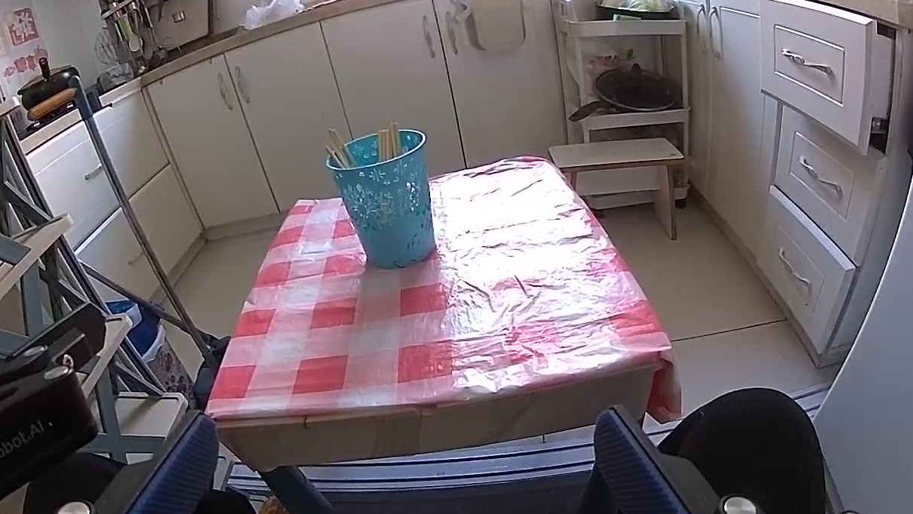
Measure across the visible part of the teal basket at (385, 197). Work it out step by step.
Actual size ≈ 11.0 cm
Opposite edges: (345, 204), (429, 196)
Apparent size = √((429 - 345)² + (204 - 196)²) = 84 px
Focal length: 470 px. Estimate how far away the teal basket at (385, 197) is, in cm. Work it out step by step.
Depth = focal length · actual size / apparent size = 470 · 11.0 / 84 = 61.5 cm
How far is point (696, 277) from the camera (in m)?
1.07
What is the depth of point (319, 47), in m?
1.39
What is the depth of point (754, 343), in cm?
85.7
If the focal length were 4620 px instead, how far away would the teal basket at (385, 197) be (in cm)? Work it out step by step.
Depth = focal length · actual size / apparent size = 4620 · 11.0 / 84 = 605.0 cm
